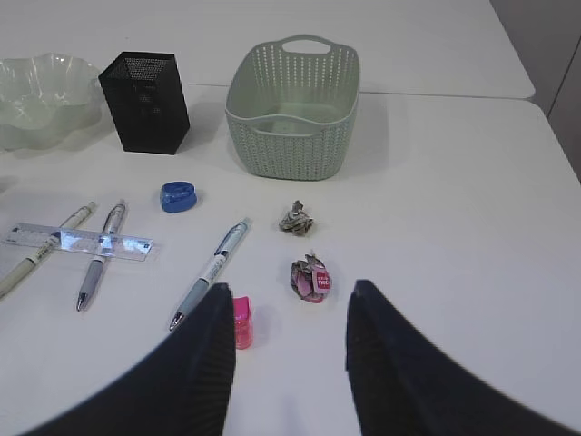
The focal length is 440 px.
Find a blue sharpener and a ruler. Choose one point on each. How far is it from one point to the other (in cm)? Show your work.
Blue sharpener: pixel (178, 197), depth: about 50.7 cm
Ruler: pixel (27, 235), depth: about 49.0 cm
Difference in the image plane: about 16.4 cm
Depth difference = 50.7 - 49.0 = 1.7 cm
Straight-line distance = sqrt(difference in the image plane^2 + depth difference^2) = sqrt(16.4^2 + 1.7^2) = 16.5 cm
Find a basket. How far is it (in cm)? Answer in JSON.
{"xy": [291, 104], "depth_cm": 68.0}
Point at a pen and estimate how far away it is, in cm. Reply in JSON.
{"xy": [214, 270], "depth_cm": 44.3}
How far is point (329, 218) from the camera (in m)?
0.504
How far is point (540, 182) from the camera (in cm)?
53.9
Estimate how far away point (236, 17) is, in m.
0.943
